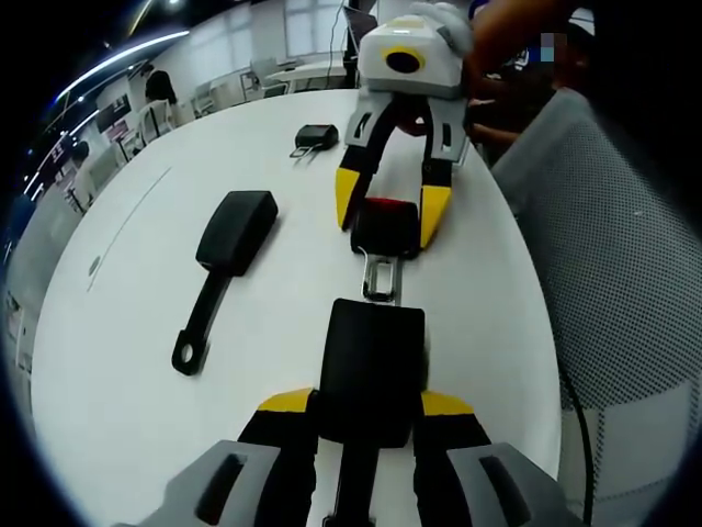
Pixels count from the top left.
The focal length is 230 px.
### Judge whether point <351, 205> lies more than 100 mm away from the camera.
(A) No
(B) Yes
B

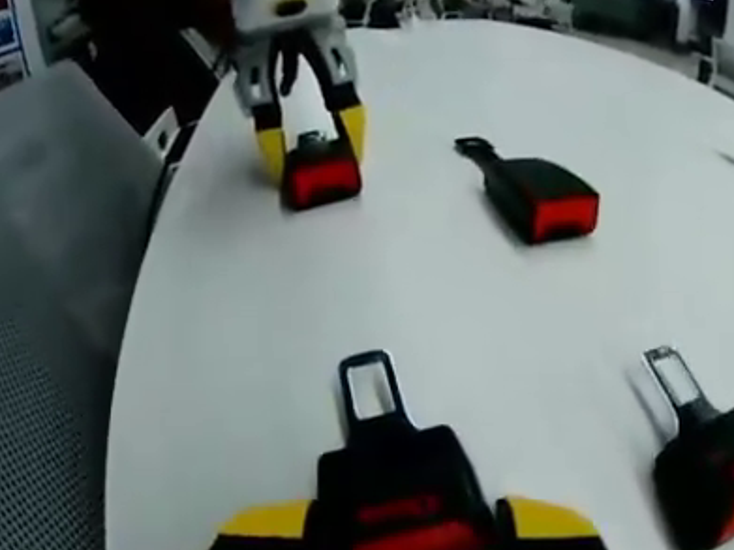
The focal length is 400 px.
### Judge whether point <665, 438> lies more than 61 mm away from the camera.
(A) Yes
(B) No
A

